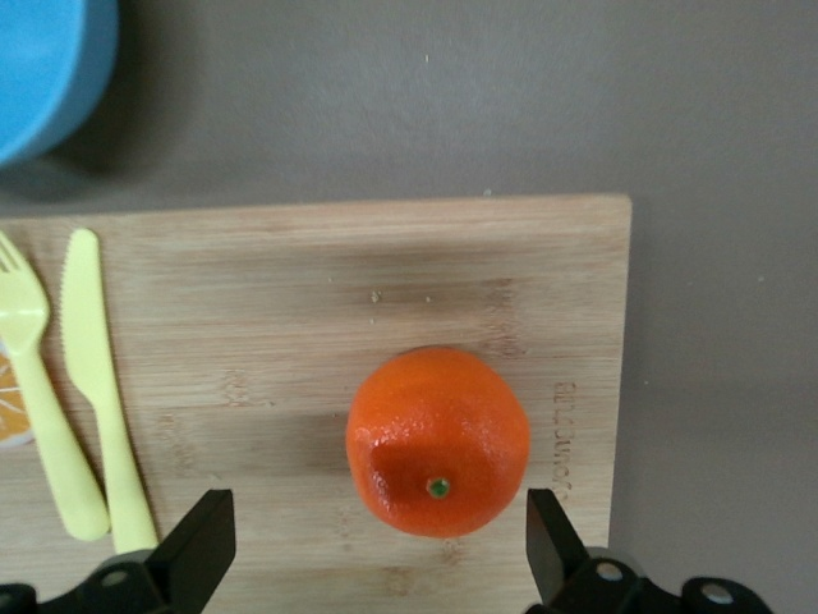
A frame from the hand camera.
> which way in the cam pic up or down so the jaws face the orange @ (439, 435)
up
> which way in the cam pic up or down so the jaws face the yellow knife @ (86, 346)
up
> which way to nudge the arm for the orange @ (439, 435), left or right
right
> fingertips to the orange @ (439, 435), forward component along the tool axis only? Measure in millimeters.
~13 mm
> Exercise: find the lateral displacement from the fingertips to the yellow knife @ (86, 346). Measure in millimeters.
left by 137 mm
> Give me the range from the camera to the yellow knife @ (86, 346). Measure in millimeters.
~221 mm
